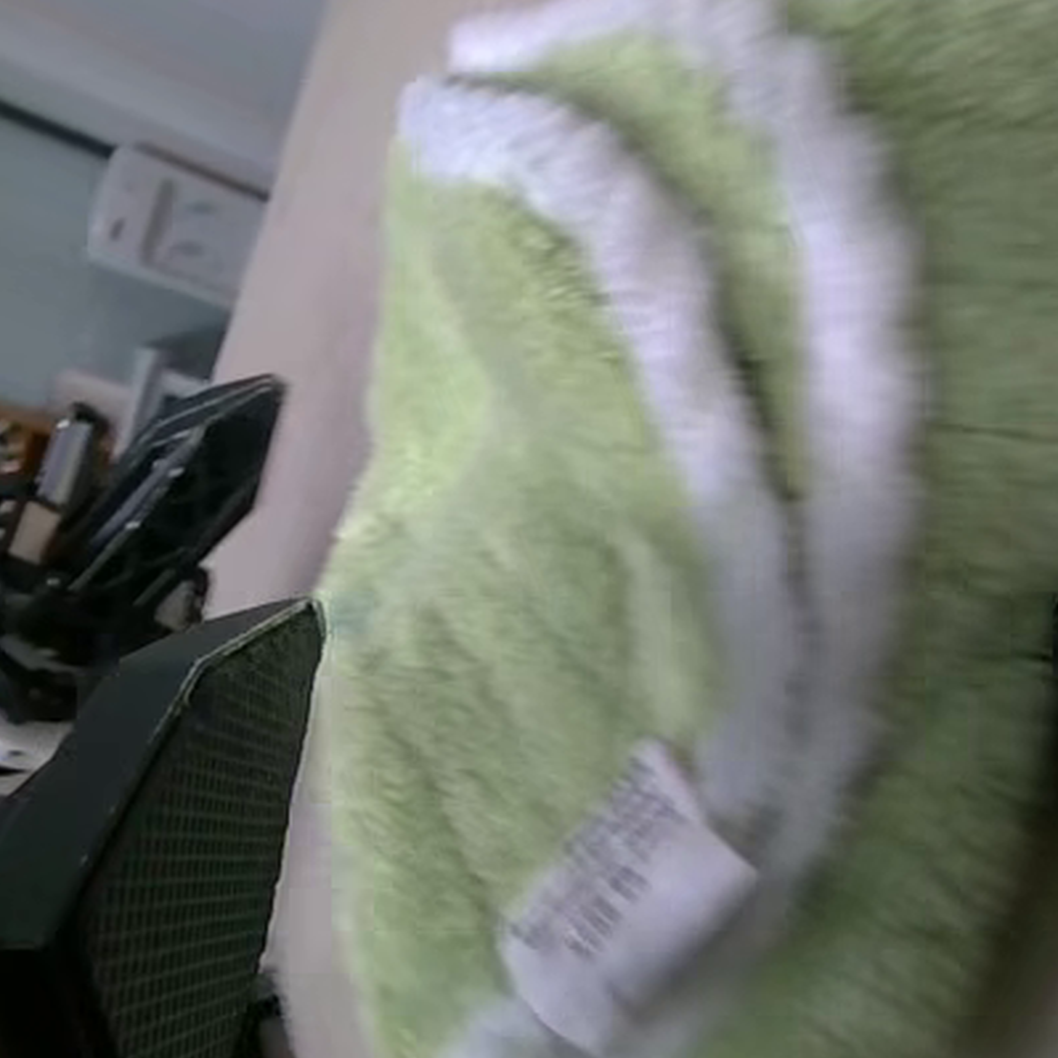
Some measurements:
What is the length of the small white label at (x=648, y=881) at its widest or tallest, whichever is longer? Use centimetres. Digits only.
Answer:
2.3
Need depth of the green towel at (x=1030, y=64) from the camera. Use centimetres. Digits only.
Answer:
7.8
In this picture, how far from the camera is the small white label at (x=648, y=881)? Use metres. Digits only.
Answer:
0.090
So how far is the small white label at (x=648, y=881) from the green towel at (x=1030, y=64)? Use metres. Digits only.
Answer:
0.072
